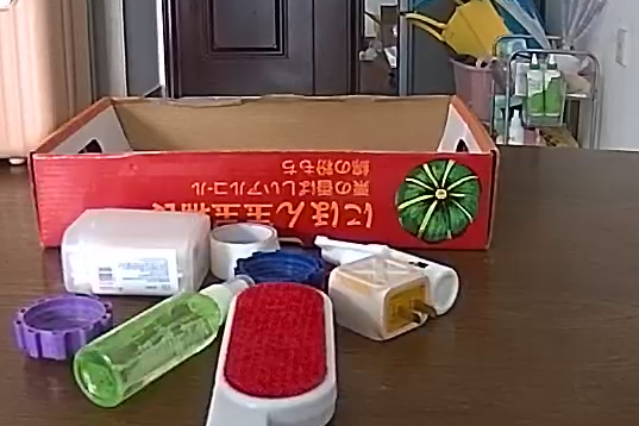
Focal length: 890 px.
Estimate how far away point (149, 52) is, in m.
4.908
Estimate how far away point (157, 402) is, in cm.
42.4
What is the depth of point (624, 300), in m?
0.532
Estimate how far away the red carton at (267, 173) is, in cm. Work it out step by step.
True size ~ 32.3 cm
Opposite edges: (32, 173), (495, 173)
Size in pixels = 495 - 32 = 463 px
Depth = focal length * true size / size in pixels = 890 * 32.3 / 463 = 62.1 cm
